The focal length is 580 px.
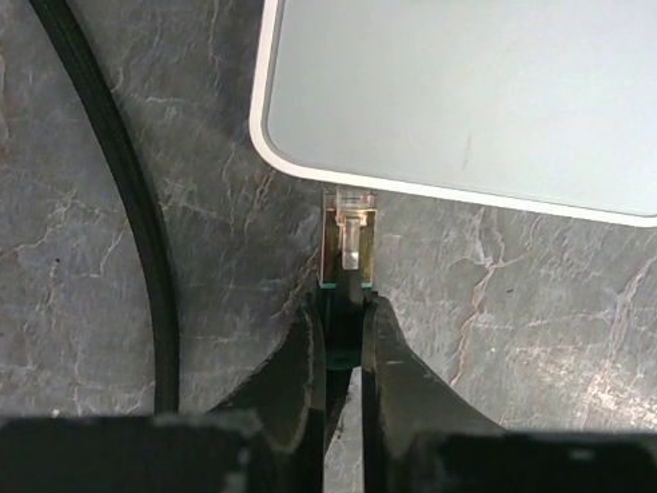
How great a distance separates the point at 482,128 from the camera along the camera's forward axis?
119 mm

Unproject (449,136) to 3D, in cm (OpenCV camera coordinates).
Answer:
(2.5, -2.3, 11.9)

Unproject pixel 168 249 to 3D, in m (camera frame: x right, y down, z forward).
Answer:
(-0.038, 0.001, 0.142)

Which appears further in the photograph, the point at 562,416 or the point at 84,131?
the point at 562,416

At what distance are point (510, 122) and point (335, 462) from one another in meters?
0.079

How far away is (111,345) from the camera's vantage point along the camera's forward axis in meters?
0.150

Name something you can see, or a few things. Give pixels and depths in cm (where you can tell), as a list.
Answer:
- plug (351, 225): 12.6 cm
- matt black cable (122, 181)
- box (514, 60): 11.4 cm

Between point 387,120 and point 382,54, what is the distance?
0.043 ft

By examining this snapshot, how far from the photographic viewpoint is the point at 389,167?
120 mm

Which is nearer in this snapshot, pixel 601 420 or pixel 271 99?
pixel 271 99

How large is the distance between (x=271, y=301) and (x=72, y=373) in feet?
0.177

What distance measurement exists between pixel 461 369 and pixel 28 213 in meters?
0.120

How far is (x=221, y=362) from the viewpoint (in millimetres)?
155

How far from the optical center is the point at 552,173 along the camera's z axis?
0.411 feet

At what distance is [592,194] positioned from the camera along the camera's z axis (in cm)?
12.9

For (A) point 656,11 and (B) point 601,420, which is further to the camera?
(B) point 601,420

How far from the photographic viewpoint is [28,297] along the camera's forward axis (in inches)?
5.59

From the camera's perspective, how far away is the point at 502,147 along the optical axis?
121mm
